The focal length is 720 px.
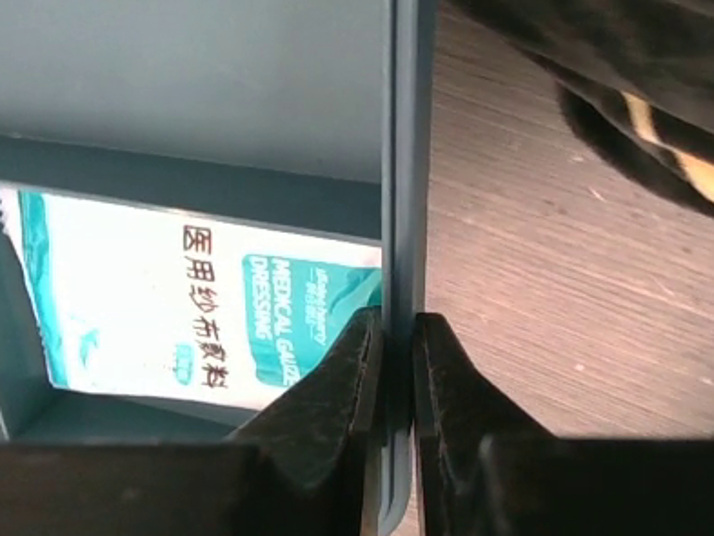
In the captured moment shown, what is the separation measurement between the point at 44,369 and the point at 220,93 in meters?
0.094

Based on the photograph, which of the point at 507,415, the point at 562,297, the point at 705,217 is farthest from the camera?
the point at 562,297

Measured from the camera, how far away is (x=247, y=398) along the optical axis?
182 mm

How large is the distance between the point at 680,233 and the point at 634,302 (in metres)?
0.036

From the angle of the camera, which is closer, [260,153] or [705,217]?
[260,153]

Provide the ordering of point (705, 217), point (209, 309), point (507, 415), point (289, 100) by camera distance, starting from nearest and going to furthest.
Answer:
point (507, 415)
point (289, 100)
point (209, 309)
point (705, 217)

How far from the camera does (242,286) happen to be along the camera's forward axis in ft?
0.545

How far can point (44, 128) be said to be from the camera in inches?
6.86

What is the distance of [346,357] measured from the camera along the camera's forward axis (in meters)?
0.114

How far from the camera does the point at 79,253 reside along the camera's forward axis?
0.177 m

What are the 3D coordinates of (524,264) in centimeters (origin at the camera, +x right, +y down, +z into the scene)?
(7.5, -0.2, 31.5)

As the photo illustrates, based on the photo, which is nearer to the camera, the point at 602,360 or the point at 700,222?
the point at 700,222

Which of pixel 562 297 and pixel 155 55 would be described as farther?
pixel 562 297

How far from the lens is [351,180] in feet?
0.495

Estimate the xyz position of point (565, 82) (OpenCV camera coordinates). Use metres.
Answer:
(0.076, -0.068, 0.253)

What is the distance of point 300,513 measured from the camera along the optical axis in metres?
0.047

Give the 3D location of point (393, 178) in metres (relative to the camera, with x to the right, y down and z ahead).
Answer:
(0.006, -0.015, 0.120)

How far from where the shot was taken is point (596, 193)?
29.3 centimetres

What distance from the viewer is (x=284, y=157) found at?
0.507 feet

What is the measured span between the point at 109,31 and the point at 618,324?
9.45 inches

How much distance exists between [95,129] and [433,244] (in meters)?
0.186

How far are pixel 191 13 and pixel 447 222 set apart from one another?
192 mm

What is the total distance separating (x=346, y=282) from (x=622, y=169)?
0.559 ft
